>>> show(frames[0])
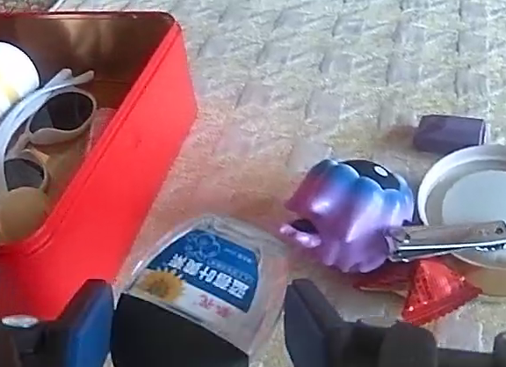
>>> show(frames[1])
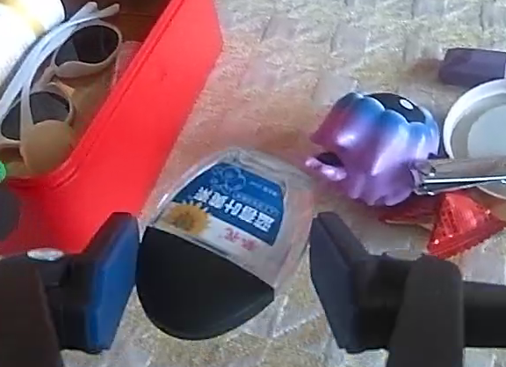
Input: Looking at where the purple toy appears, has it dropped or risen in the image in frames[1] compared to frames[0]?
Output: risen
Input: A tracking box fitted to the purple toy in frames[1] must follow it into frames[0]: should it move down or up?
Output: down
